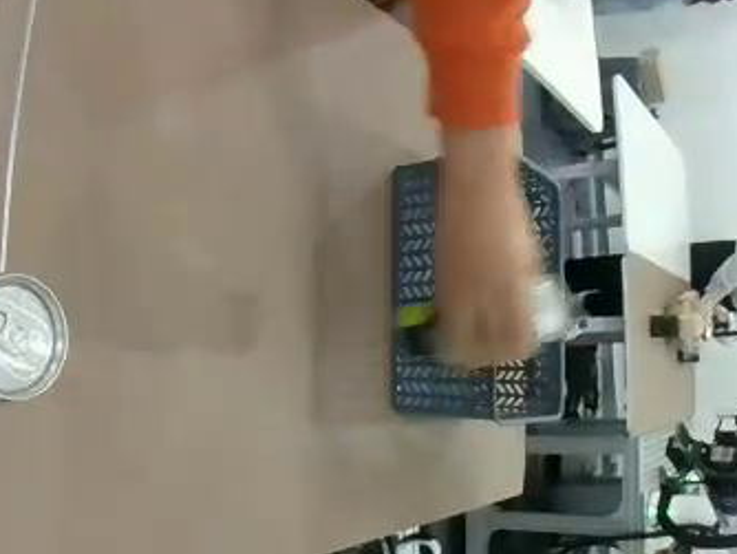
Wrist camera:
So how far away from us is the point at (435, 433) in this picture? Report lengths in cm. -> 95.1
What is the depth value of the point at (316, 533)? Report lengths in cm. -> 73.0
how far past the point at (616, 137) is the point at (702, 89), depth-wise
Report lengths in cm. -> 169.4
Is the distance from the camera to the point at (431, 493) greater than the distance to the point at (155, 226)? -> Yes
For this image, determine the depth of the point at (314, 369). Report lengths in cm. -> 75.1
